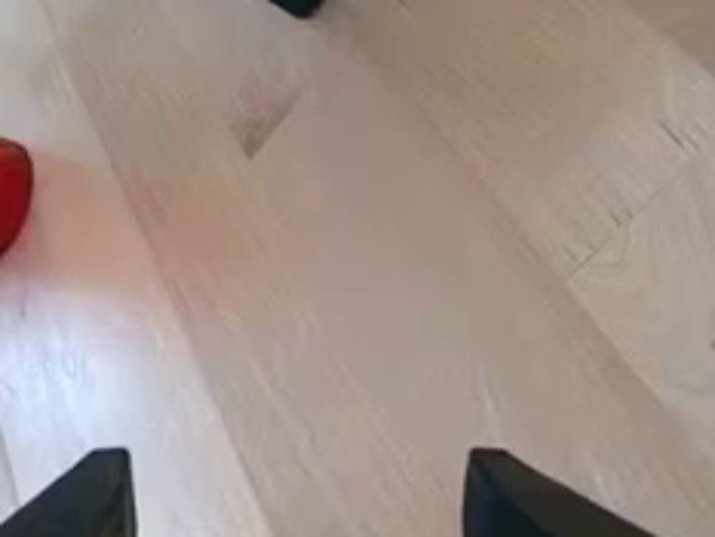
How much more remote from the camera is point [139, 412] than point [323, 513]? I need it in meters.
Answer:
0.057m
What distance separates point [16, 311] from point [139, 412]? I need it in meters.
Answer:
0.095m
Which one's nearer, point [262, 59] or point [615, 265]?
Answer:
point [615, 265]
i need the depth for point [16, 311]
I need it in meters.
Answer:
0.363m
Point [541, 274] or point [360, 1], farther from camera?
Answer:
point [360, 1]
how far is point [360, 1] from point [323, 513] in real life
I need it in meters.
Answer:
0.138m
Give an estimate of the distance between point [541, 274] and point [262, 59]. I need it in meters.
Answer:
0.123m
